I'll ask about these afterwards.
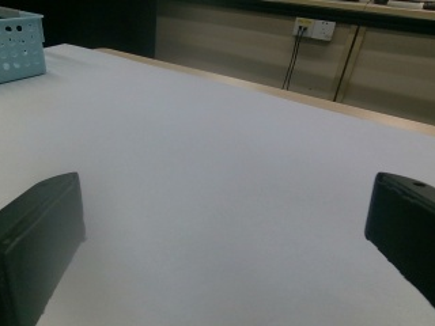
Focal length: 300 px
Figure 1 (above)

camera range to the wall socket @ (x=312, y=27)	134.2 centimeters
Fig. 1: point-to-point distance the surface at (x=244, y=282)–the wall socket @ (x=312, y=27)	140.8 centimeters
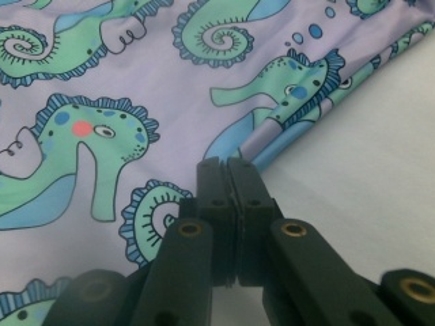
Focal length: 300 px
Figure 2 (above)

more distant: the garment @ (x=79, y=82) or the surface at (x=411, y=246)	the garment @ (x=79, y=82)
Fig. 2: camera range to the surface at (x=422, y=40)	15.2 centimeters
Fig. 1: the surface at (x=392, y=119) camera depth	46.7 centimeters
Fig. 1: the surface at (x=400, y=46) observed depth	127.8 centimeters
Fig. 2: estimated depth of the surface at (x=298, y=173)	12.2 centimeters
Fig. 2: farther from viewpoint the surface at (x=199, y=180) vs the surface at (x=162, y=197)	the surface at (x=162, y=197)
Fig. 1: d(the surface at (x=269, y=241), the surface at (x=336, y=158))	14.5 centimeters
